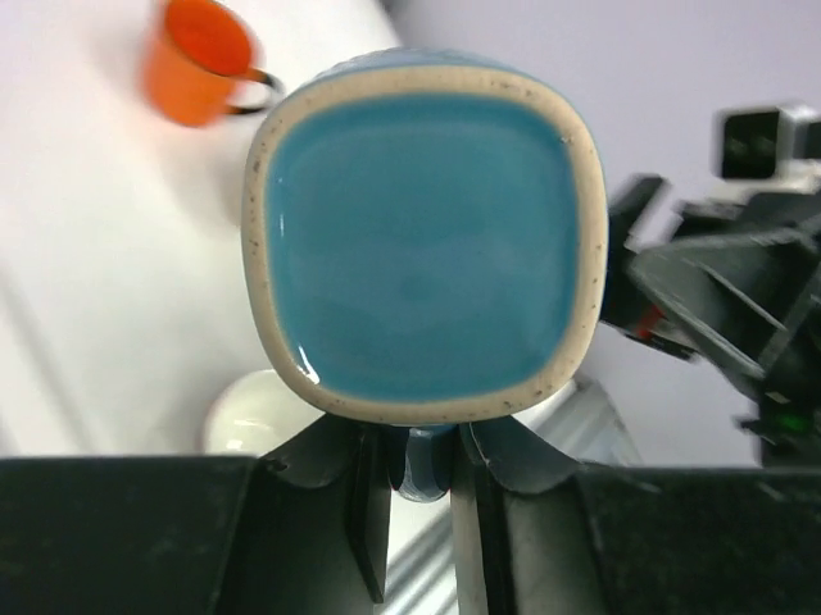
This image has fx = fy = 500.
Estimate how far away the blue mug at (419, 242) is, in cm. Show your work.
Physical size ≈ 5.7 cm
Opposite edges: (243, 242), (606, 242)
Size in the image = 606 - 243 = 363 px
Distance = focal length · physical size / size in the image = 500 · 5.7 / 363 = 7.9 cm
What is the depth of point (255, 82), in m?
0.563
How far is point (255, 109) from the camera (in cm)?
55.6
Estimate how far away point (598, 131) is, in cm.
70.5
